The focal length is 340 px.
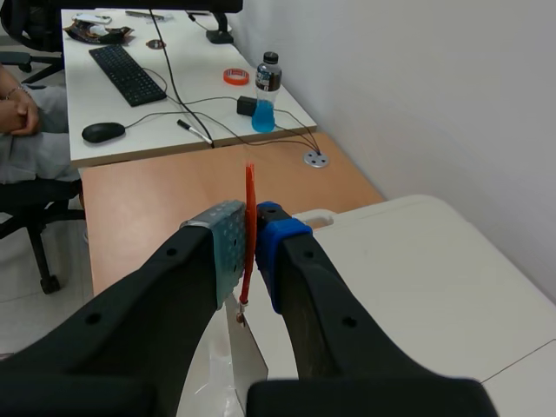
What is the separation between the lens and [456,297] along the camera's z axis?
44.4cm

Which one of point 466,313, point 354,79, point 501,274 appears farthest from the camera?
point 354,79

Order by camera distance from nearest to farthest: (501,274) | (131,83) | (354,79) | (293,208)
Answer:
(501,274) < (293,208) < (354,79) < (131,83)

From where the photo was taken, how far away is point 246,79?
1.206 metres

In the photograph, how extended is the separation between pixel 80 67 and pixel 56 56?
1.565 metres

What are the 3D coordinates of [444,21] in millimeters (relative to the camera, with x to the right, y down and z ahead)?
(303, -347, 629)

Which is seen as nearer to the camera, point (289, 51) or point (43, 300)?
point (289, 51)

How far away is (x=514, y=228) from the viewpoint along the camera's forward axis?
23.69 inches

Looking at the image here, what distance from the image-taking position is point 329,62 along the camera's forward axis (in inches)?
38.37

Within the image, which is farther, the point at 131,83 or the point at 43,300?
the point at 43,300

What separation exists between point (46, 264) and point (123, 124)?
0.788 m

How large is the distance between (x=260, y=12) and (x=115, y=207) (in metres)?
0.953

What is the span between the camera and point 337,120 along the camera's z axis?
1.005m

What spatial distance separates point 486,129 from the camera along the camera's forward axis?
607 mm

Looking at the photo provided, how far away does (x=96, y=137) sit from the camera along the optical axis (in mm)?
869

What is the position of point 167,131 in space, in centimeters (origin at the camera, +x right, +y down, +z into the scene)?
(-32.4, -21.0, 95.1)

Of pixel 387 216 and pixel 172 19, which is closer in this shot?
pixel 387 216

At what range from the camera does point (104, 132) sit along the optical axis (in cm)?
87.9

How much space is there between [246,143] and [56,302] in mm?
1033

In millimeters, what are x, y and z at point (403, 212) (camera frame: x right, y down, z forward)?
(192, 10, 542)

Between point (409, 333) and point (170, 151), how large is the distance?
0.748m

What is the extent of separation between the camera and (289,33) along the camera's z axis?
113.1cm

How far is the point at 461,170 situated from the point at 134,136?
0.806 metres
